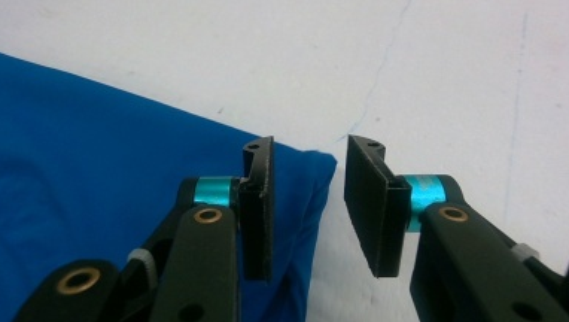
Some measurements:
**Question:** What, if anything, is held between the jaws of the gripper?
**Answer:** Nothing is held between them

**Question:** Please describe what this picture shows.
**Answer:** The two black jaws of an open gripper are positioned near the corner of a blue cloth lying on a whitish surface with faint lines.

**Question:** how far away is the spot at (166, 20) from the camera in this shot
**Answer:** 24.4 cm

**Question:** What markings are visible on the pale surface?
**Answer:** Faint bluish lines

